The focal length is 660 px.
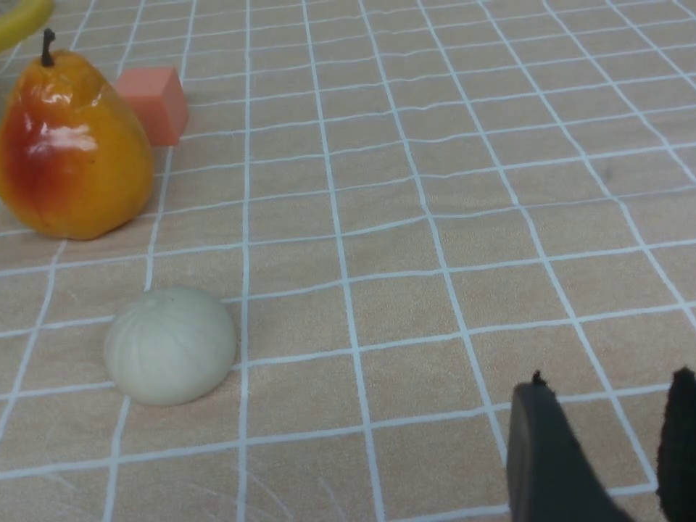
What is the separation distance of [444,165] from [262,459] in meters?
0.21

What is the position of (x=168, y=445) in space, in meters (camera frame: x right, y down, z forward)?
(-0.069, 0.071, 0.253)

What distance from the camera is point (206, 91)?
474 millimetres

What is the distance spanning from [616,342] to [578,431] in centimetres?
4.9

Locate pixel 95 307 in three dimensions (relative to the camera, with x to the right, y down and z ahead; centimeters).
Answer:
(-12.1, 2.2, 31.5)

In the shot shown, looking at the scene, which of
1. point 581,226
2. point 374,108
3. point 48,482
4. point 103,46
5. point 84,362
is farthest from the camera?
point 103,46

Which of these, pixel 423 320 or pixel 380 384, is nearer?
pixel 380 384

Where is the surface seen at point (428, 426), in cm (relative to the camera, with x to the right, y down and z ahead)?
(3.1, 6.4, 25.1)

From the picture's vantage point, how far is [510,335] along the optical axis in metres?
0.28

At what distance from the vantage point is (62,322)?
30.8 cm

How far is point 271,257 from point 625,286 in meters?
0.17

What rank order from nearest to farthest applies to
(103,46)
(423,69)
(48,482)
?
(48,482) → (423,69) → (103,46)

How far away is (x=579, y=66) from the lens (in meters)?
0.45

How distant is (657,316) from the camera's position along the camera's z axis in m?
0.28

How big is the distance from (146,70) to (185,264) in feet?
0.52

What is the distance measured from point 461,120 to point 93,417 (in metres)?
0.28

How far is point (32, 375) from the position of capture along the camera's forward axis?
0.28 m

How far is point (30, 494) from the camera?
0.24 metres

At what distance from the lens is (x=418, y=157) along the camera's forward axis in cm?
38.8

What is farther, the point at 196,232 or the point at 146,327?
the point at 196,232

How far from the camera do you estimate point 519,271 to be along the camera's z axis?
1.015ft

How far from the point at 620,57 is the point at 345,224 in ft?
0.82

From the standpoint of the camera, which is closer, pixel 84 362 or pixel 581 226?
pixel 84 362
